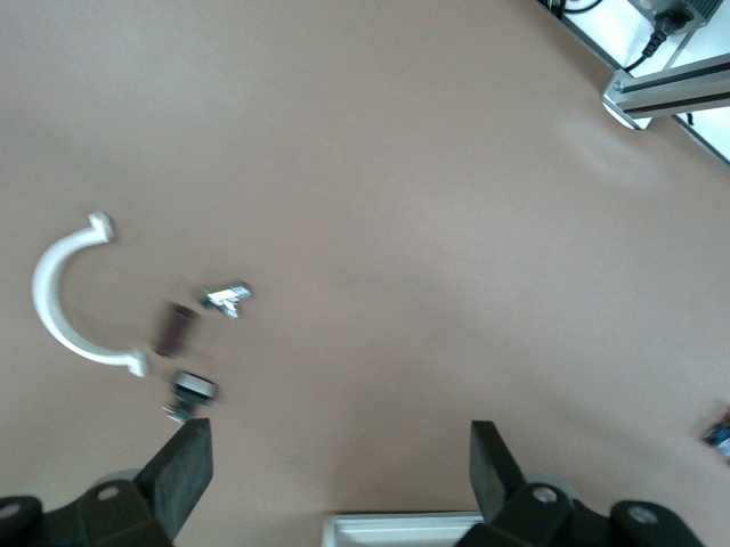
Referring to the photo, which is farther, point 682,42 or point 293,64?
point 682,42

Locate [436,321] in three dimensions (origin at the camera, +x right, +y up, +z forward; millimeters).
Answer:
(95, -61, 619)

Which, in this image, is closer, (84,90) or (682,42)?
(84,90)

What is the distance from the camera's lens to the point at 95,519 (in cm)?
9.5

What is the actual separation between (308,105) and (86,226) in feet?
0.974

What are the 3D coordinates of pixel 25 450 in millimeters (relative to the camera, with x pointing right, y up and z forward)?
(-440, -222, 563)

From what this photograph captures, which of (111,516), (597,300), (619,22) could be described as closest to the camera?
(111,516)

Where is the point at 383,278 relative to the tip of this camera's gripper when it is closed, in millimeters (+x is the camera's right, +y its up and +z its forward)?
(31, 62, 427)

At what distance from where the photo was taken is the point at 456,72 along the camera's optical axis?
542mm

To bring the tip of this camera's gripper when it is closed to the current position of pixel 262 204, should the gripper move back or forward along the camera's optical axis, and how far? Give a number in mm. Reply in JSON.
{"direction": "forward", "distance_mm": 377}

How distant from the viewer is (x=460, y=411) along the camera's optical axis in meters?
0.662

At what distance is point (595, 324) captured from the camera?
665mm

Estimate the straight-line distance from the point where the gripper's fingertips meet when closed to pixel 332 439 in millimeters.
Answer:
503

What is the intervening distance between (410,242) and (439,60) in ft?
0.739

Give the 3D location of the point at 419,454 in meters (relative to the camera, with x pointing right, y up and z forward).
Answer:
(0.077, -0.267, 0.669)

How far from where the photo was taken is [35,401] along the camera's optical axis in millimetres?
551

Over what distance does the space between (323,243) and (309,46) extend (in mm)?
231

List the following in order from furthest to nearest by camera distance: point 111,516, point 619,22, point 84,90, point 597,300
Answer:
point 597,300 → point 619,22 → point 84,90 → point 111,516

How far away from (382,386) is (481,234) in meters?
0.254

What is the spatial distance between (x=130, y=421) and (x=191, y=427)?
52.6 cm

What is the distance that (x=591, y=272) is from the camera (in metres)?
0.642

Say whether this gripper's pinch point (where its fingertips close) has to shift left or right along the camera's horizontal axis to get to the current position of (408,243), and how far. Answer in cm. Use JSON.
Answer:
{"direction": "right", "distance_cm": 6.4}

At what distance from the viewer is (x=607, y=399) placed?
0.703m

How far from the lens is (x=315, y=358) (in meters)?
0.601

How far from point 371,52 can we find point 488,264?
31.1 cm

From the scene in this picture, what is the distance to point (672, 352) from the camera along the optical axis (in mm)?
702

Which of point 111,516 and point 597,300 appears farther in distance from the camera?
point 597,300
